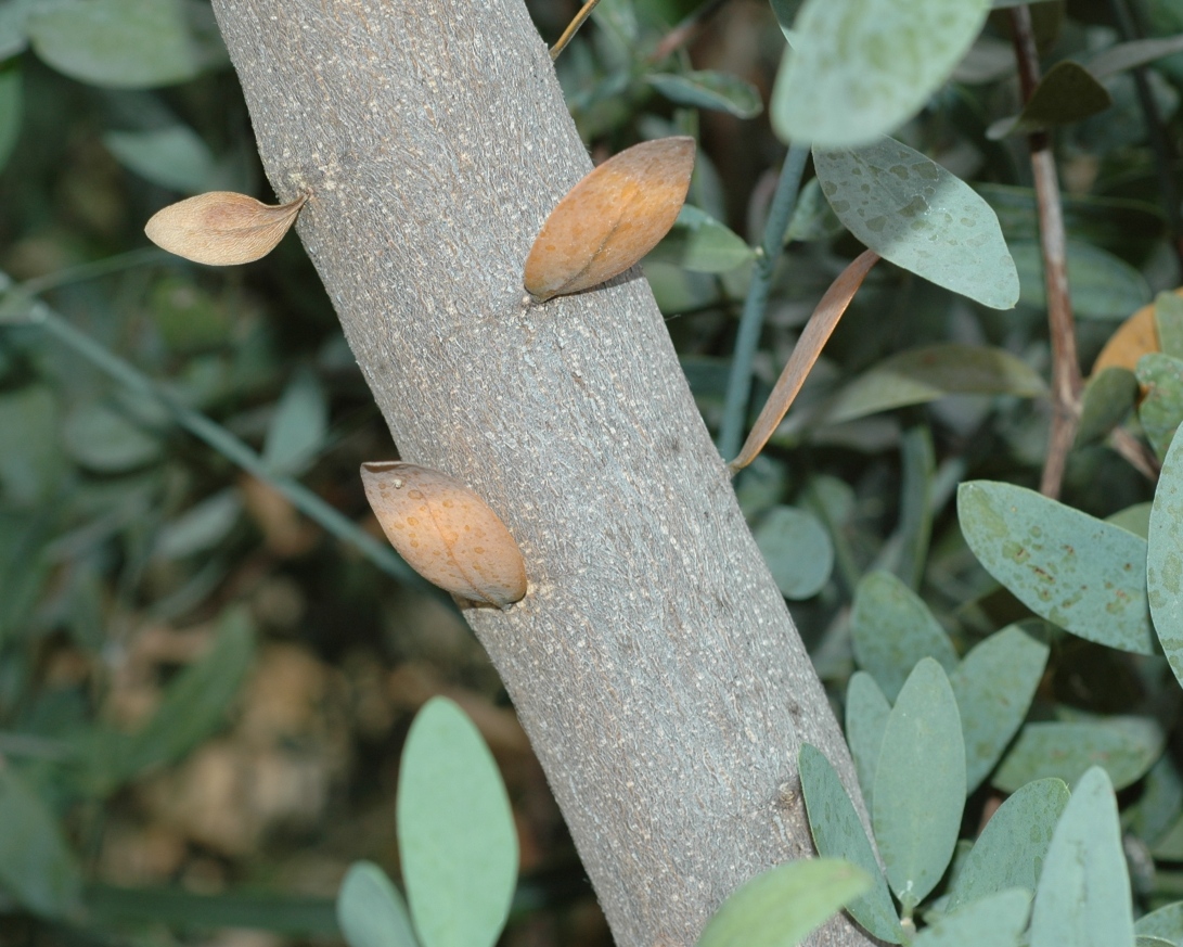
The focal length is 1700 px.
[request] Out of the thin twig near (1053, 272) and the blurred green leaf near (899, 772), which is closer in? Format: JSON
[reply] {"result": "blurred green leaf"}
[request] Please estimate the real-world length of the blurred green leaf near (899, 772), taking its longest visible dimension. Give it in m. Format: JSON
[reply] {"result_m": 0.033}
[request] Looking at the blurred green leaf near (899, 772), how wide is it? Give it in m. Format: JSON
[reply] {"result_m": 0.011}
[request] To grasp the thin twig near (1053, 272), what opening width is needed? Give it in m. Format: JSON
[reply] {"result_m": 0.003}
